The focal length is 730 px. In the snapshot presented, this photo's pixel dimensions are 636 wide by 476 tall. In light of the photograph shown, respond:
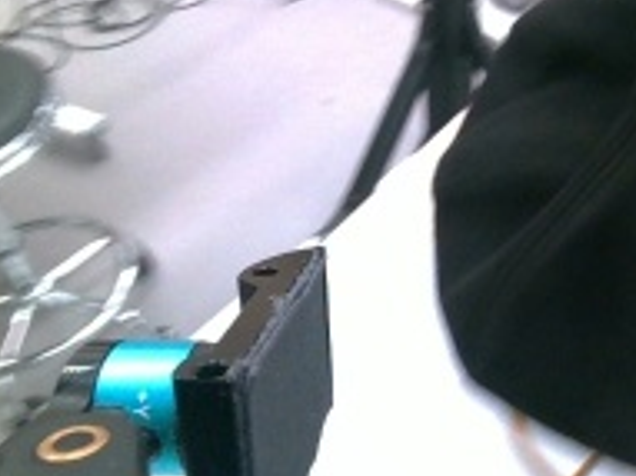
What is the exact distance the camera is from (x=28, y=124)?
96.4cm

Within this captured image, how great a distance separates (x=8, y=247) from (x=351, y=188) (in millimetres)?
614

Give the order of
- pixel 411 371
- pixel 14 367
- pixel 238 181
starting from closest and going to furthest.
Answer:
pixel 411 371 < pixel 14 367 < pixel 238 181

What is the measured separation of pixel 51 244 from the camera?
1445 mm

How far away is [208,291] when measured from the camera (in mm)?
1376

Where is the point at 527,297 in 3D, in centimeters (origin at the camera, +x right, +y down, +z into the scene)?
(7.3, 2.1, 24.2)

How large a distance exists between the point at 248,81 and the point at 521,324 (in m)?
1.676

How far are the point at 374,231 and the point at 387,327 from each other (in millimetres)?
99

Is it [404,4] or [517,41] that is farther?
[404,4]

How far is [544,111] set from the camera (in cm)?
28.2

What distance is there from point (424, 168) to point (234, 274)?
0.859 meters

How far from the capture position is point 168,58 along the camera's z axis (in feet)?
6.453

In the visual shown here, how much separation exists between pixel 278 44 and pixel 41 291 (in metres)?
0.981

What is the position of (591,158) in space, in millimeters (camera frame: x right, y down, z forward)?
(91, -27, 230)

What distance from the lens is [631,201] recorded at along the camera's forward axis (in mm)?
212

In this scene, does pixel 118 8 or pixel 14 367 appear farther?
pixel 118 8

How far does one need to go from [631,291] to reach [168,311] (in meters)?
1.194

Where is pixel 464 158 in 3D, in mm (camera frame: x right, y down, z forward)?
(62, -34, 300)

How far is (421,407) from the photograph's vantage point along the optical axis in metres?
0.412

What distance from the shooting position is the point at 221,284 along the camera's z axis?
4.533ft

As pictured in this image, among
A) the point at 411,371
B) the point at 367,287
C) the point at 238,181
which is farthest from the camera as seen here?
the point at 238,181

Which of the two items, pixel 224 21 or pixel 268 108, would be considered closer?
pixel 268 108

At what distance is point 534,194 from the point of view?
258 millimetres
